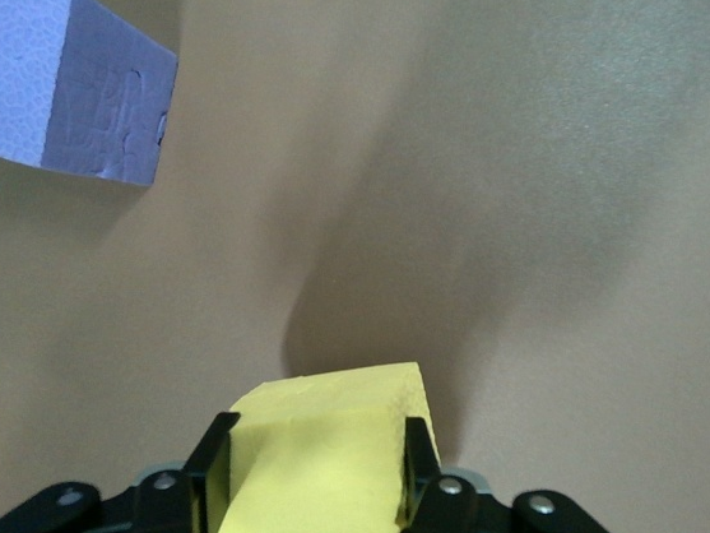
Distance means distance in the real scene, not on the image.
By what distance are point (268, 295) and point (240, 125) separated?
0.240ft

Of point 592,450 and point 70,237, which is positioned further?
point 70,237

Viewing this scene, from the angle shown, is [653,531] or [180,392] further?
[180,392]

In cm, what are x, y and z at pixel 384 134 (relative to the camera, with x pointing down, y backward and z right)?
(-5.3, -19.8, 1.2)

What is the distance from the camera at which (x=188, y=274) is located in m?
0.22

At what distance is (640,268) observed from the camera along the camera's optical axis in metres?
0.18

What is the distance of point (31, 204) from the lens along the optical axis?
0.768ft

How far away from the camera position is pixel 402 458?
13.1cm

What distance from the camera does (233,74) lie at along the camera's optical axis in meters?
0.21

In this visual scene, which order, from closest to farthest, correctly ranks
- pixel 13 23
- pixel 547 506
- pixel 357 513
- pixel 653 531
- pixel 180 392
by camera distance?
1. pixel 547 506
2. pixel 357 513
3. pixel 13 23
4. pixel 653 531
5. pixel 180 392

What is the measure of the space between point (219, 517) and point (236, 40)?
0.18 metres

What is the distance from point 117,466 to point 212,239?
0.391 ft

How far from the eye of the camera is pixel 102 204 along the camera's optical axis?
0.742 feet

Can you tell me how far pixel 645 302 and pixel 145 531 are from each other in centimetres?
17.6

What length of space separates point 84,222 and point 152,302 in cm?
5.0

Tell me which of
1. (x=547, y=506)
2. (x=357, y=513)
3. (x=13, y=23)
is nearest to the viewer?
(x=547, y=506)

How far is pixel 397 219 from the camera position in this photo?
199mm

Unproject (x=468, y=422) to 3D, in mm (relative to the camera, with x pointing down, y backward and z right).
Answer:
(62, -197, 45)

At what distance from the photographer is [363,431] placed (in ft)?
0.43

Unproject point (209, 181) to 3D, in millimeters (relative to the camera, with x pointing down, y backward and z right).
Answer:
(-37, -215, -63)

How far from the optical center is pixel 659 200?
0.18 meters

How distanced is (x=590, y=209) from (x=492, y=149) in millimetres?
43

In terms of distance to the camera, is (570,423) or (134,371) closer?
(570,423)
